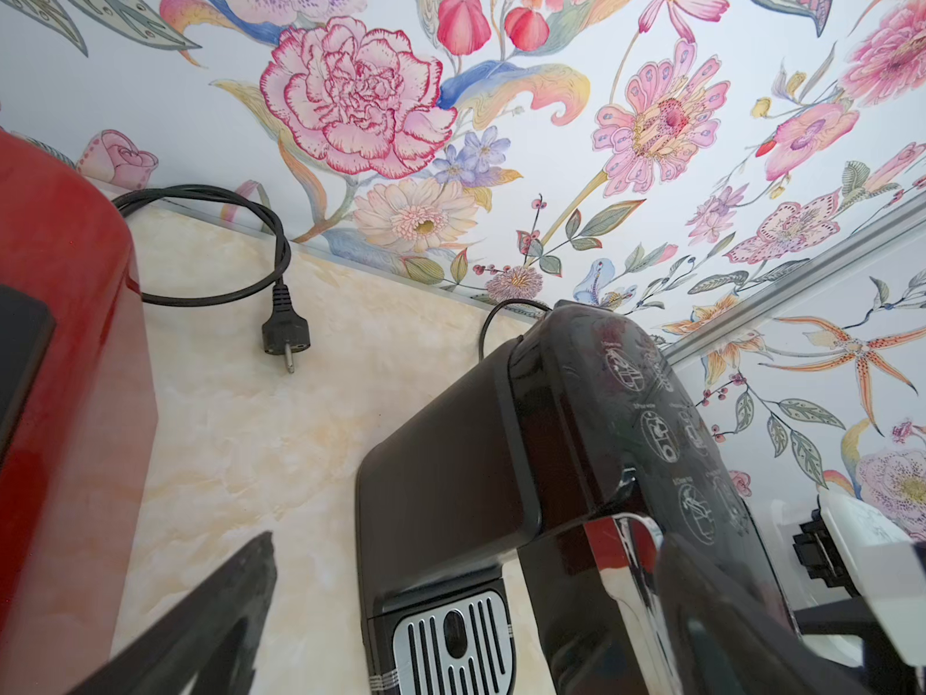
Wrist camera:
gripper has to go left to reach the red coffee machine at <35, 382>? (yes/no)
yes
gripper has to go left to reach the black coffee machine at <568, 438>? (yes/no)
no
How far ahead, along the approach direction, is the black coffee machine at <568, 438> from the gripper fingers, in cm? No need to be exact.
About 7 cm, forward only.
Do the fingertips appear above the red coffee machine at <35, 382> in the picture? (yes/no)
No.
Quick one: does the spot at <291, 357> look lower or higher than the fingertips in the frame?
The spot at <291, 357> is higher in the frame.
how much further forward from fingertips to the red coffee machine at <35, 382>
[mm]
25 mm ahead.
